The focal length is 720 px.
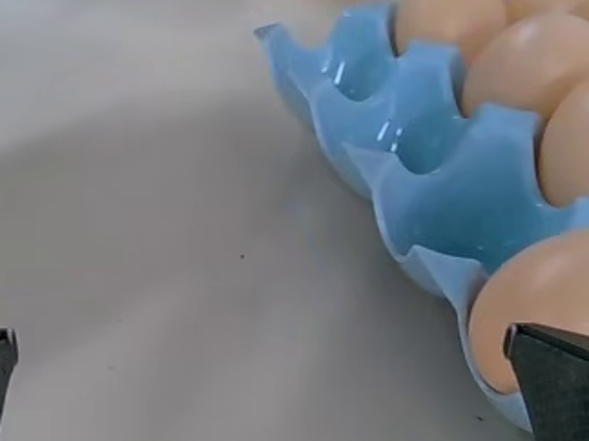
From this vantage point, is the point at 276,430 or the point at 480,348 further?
the point at 276,430

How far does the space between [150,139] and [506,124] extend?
0.143 metres

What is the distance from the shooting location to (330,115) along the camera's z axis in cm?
21.3

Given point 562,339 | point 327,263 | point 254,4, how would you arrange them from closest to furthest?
point 562,339, point 327,263, point 254,4

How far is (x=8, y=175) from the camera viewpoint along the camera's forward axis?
265mm

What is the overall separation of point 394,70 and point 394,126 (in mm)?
17

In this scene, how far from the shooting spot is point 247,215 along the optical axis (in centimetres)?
25.1

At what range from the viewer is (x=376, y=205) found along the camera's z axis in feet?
0.597

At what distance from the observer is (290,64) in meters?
0.233

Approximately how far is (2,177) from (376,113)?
0.460ft

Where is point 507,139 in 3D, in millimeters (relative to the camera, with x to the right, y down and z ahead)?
(54, -20, 191)

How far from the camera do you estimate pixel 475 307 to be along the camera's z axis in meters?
0.155

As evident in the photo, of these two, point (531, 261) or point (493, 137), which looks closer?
point (531, 261)

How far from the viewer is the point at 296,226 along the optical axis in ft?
0.812

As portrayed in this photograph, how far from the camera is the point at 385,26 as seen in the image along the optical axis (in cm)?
24.8

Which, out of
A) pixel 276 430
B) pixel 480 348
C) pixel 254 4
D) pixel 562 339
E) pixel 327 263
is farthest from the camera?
pixel 254 4

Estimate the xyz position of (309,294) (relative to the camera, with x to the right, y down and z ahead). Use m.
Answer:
(0.004, 0.023, 0.223)

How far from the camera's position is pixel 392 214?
0.183 m

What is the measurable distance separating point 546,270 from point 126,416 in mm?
110

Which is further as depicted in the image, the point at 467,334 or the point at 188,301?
the point at 188,301

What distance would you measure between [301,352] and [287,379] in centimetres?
1.1

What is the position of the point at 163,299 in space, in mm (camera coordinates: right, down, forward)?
(-40, 24, 219)

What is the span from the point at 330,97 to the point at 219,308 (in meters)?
0.070
